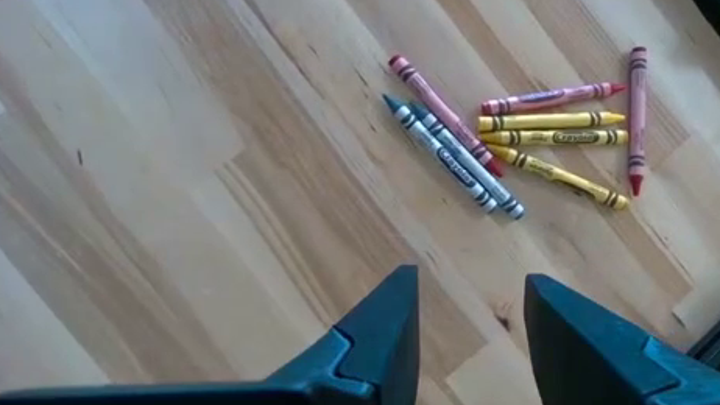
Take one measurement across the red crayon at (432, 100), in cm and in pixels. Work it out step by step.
Real size ≈ 9.1 cm
Opposite edges: (392, 57), (501, 175)
Apparent size = √((501 - 392)² + (175 - 57)²) = 161 px
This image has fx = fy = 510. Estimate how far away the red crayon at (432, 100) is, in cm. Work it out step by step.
Distance = focal length · real size / apparent size = 510 · 9.1 / 161 = 28.8 cm
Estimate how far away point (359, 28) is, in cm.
29.1
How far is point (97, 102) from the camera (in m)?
0.265
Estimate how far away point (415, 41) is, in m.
0.296
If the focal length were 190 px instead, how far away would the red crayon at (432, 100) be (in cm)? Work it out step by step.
Distance = focal length · real size / apparent size = 190 · 9.1 / 161 = 10.7 cm
